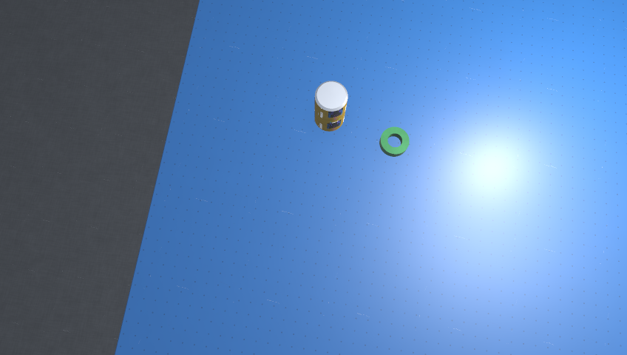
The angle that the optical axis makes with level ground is 75 degrees.
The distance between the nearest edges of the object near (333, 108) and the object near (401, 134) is 89 millimeters.
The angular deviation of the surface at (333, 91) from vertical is 90 degrees.
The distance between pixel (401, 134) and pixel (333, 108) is 185 millimeters.
